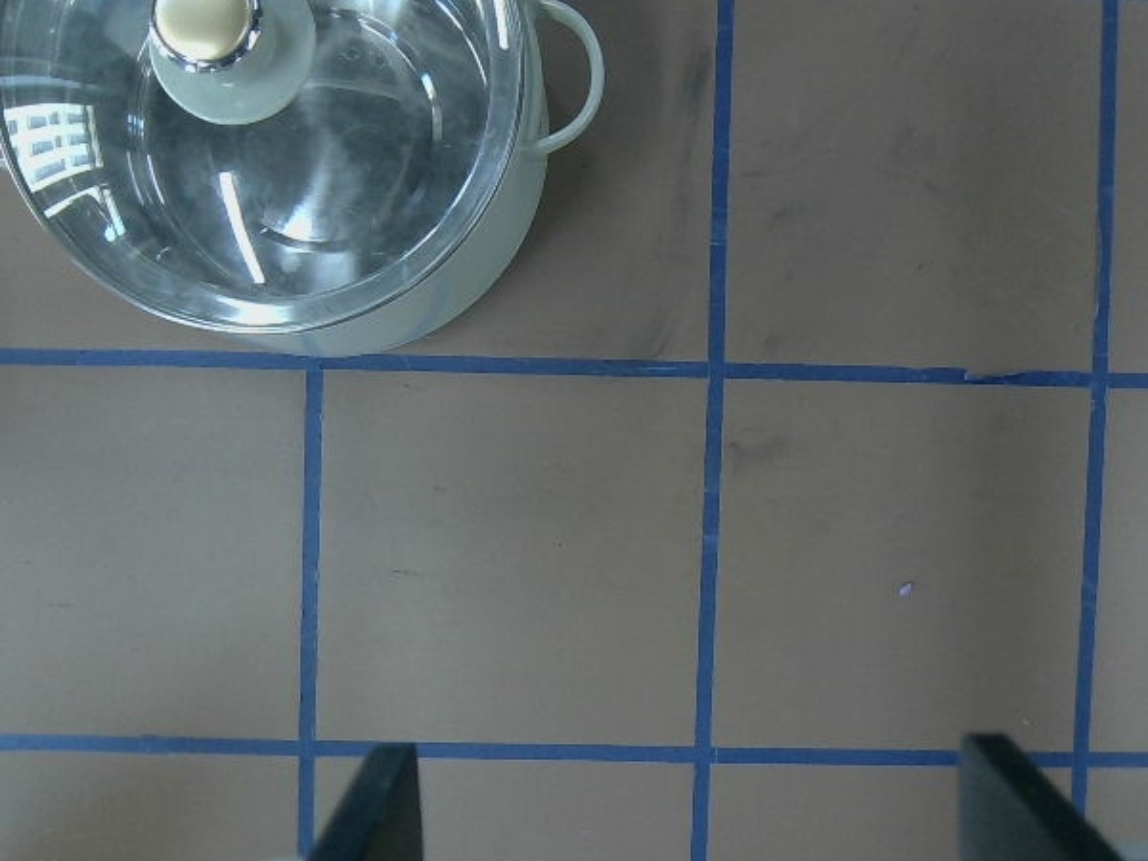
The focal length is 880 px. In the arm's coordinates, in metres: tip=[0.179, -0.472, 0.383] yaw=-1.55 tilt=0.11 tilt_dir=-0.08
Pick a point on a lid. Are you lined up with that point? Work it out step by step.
Lid: pixel (257, 148)
Spot straight below the gripper: (633, 535)
Error right in the picture ≈ -0.197 m
Error up in the picture ≈ 0.217 m
Picture right, in the arm's axes = (cos(yaw), sin(yaw)) = (cos(-1.55), sin(-1.55)) = (0.021, -1.000)
Picture up, in the arm's axes = (-sin(yaw), cos(yaw)) = (1.000, 0.021)
Move = error right × picture right + error up × picture up = -0.197 × (0.021, -1.000) + 0.217 × (1.000, 0.021) = (0.213, 0.202) m
Goal = tip + move = (0.179, -0.472) + (0.213, 0.202) = (0.392, -0.270) m
Length of the move = √(0.213² + 0.202²) = 0.294 m
Lined up (within 0.02 m)? 0.294 ≥ 0.02, so no
